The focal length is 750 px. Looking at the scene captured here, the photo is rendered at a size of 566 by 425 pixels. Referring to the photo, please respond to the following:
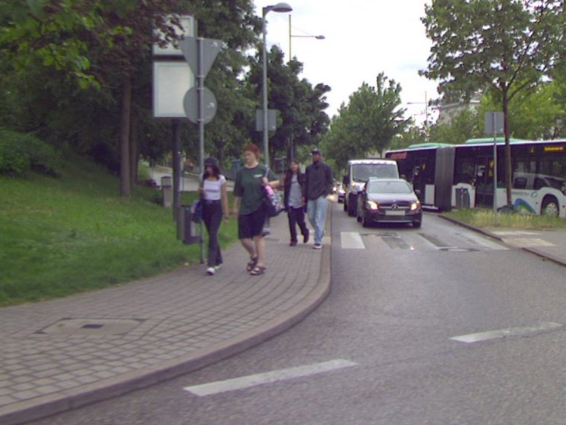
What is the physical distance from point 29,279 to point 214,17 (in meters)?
16.0

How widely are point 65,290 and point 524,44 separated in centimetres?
1896

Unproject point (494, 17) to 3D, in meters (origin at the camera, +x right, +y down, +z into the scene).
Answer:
(6.12, -5.40, 21.27)

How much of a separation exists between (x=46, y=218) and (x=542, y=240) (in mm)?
10778

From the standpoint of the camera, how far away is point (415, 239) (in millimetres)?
17501

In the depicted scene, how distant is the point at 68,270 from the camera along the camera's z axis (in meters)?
9.86

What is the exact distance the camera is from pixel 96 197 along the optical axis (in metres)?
22.7

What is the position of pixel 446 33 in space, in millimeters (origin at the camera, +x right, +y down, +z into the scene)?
(5050, -5306, 22736)

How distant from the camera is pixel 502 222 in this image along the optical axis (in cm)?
2130

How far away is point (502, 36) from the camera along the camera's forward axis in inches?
853

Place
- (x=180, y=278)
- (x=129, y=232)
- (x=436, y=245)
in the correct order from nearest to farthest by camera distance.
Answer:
(x=180, y=278)
(x=129, y=232)
(x=436, y=245)

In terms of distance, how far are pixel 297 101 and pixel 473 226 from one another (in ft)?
70.5

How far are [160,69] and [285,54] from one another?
2148 centimetres

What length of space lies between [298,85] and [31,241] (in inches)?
1201

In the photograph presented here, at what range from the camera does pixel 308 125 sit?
155 feet

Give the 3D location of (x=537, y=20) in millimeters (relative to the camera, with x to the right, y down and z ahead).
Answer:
(7270, -5249, 20940)

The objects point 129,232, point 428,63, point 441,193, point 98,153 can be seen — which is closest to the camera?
point 129,232

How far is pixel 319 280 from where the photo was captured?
393 inches

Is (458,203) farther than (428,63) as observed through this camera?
Yes

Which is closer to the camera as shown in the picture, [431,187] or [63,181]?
[63,181]

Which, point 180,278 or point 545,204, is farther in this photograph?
point 545,204

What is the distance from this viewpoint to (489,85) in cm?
2527

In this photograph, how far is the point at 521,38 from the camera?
74.5 feet
